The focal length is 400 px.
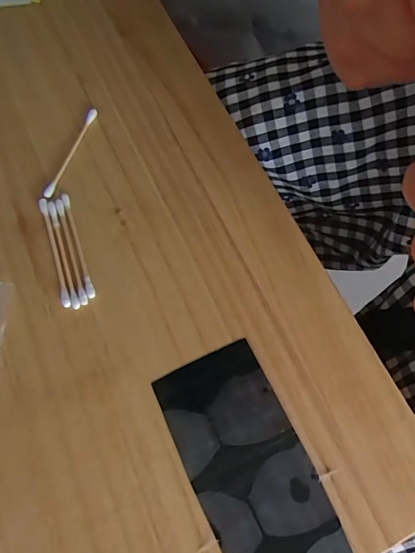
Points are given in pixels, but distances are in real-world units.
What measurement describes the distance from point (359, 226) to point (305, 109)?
12.1cm

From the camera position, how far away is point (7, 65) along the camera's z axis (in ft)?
0.95

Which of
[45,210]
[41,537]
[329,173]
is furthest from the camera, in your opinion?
[329,173]

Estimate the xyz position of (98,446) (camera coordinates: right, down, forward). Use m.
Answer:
(-0.058, 0.090, 0.212)

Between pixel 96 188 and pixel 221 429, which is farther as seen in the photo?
pixel 96 188

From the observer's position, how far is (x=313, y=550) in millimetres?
203

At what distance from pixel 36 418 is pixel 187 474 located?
86 mm

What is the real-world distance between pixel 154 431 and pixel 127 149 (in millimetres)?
181

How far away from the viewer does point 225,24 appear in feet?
2.24

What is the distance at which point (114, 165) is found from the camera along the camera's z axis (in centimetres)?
26.6

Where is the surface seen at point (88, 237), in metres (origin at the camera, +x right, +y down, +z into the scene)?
(-0.074, -0.024, 0.248)

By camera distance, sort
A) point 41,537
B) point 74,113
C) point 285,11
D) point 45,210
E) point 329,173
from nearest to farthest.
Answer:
point 41,537, point 45,210, point 74,113, point 329,173, point 285,11

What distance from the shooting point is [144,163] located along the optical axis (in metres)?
0.27

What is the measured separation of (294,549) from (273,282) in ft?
0.46

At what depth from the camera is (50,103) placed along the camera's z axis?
11.18 inches

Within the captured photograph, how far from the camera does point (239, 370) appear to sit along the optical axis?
0.747ft

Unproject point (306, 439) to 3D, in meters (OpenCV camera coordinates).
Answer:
(0.054, 0.089, 0.219)

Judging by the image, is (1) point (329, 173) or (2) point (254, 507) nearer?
(2) point (254, 507)

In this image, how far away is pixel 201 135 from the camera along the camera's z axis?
276mm

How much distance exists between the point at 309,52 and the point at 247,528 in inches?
12.36

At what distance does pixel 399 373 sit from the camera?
0.27 m

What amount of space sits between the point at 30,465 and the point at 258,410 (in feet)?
0.41

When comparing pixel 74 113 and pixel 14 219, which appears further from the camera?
pixel 74 113
